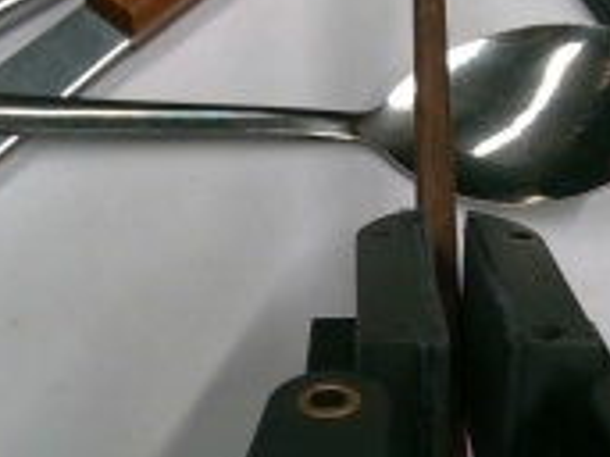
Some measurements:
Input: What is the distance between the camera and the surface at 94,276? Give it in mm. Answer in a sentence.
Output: From the lens, the surface at 94,276 is about 128 millimetres away.
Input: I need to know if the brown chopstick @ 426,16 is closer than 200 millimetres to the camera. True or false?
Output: true
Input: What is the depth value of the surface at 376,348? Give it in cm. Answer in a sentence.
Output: The distance from the camera to the surface at 376,348 is 7 centimetres.
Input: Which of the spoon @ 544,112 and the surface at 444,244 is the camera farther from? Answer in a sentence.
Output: Of the spoon @ 544,112 and the surface at 444,244, the one sitting further away is the spoon @ 544,112.
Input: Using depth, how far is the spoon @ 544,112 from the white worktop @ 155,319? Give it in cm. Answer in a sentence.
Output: Measured in 3D, the distance from the spoon @ 544,112 to the white worktop @ 155,319 is 7 centimetres.
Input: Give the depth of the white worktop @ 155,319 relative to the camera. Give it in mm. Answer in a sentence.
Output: From the viewpoint of this photo, the white worktop @ 155,319 is 125 millimetres away.
